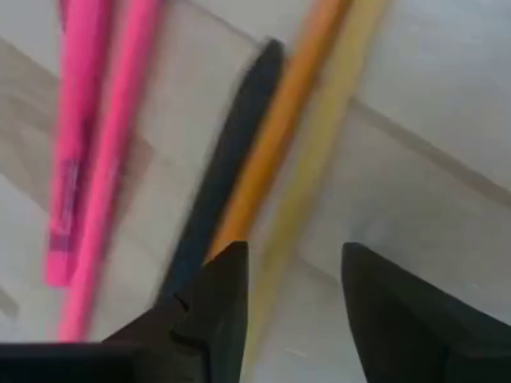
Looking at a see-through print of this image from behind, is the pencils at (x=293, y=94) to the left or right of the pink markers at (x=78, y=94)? left
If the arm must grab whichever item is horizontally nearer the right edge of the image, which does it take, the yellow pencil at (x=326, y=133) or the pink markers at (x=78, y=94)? the yellow pencil
